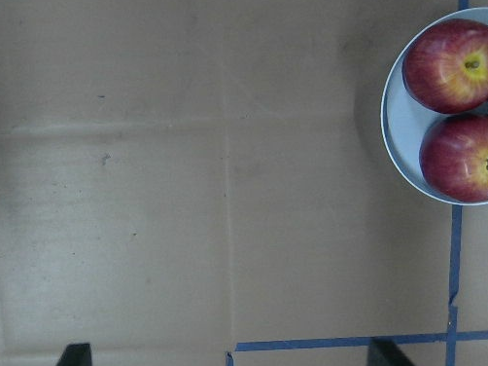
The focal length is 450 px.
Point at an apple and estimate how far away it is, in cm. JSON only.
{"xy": [451, 69], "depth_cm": 36.7}
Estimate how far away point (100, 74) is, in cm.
43.9
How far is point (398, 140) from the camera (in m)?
0.440
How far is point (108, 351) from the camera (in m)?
0.482
